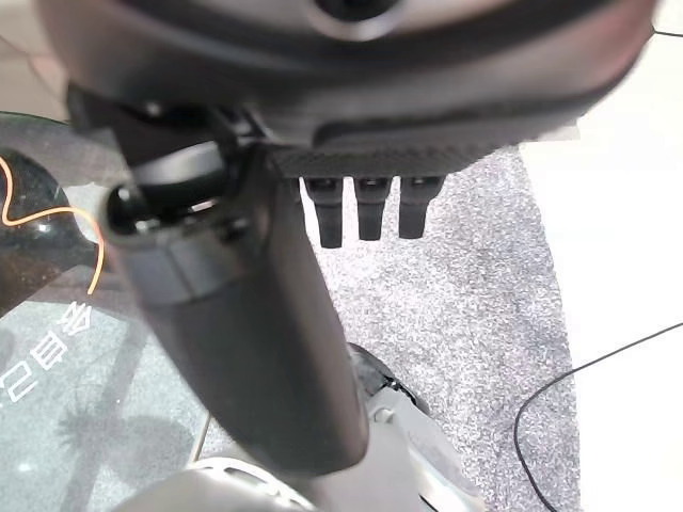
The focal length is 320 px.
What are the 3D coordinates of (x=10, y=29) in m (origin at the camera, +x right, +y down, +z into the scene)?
(-0.471, -0.339, 0.442)

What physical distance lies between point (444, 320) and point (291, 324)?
52.7cm

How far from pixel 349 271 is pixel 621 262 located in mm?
481

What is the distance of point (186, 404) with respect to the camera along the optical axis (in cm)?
55.4

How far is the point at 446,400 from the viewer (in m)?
0.513

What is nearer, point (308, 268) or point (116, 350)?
point (308, 268)

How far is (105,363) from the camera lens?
588mm

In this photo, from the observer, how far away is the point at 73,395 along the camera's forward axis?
57.7 cm

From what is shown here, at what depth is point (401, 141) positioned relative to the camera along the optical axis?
0.061m

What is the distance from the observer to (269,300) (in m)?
0.063

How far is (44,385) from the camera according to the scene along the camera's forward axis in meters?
0.586

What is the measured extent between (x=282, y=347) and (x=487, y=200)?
64.6 cm

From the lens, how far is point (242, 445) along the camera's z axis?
0.080 m

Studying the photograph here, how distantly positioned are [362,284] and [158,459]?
0.447 m

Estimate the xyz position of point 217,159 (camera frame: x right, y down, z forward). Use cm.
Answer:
(-2.1, -1.8, 5.6)

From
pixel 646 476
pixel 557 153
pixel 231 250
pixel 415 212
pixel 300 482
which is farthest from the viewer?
pixel 557 153

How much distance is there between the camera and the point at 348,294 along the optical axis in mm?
580

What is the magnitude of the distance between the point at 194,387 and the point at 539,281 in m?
0.625

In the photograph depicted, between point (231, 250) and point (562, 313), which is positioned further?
point (562, 313)

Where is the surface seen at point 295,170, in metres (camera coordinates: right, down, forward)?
(-0.010, -0.022, 0.074)

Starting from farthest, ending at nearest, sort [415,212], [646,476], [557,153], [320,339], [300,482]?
[557,153]
[646,476]
[415,212]
[300,482]
[320,339]

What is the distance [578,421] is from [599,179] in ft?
1.471
